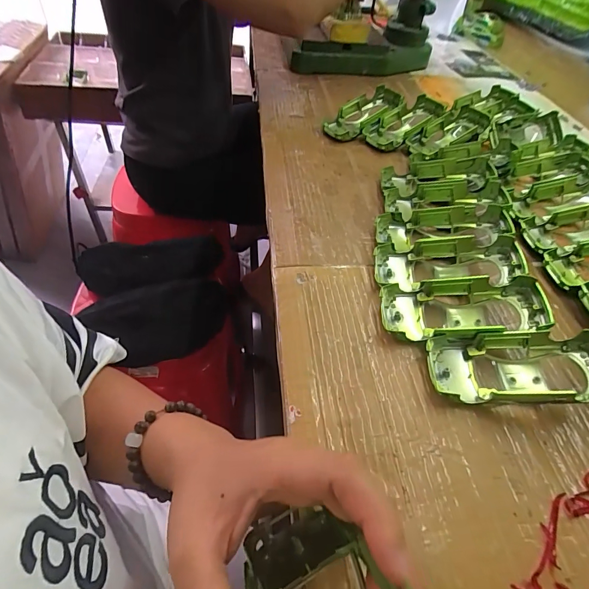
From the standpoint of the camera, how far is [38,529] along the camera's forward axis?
158 millimetres

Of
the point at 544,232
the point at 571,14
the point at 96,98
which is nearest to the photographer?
the point at 544,232

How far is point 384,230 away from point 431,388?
0.605ft

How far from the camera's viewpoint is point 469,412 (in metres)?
0.280

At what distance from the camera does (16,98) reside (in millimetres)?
1037

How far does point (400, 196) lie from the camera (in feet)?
1.442

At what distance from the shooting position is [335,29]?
2.118 ft

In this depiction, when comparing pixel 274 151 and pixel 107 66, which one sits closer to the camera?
pixel 274 151

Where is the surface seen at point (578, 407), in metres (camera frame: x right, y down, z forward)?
(0.224, 0.089, 0.289)

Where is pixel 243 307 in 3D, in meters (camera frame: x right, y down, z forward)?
(-0.147, 0.039, 1.059)

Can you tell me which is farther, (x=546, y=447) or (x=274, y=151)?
(x=274, y=151)

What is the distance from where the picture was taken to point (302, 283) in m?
0.349

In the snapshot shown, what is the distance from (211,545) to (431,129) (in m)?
0.561

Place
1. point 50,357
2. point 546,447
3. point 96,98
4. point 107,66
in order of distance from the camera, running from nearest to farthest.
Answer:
1. point 50,357
2. point 546,447
3. point 96,98
4. point 107,66

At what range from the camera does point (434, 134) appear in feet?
1.769

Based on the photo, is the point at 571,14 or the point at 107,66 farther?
the point at 107,66

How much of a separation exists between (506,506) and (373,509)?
0.527 feet

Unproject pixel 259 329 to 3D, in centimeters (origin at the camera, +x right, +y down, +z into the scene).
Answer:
(-10.0, 9.8, 104.4)

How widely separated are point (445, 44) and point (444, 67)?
6.79 inches

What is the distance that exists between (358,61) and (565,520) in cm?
72.3

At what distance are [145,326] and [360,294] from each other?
0.384 m

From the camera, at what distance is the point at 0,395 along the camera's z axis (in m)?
0.169

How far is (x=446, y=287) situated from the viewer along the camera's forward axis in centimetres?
32.6
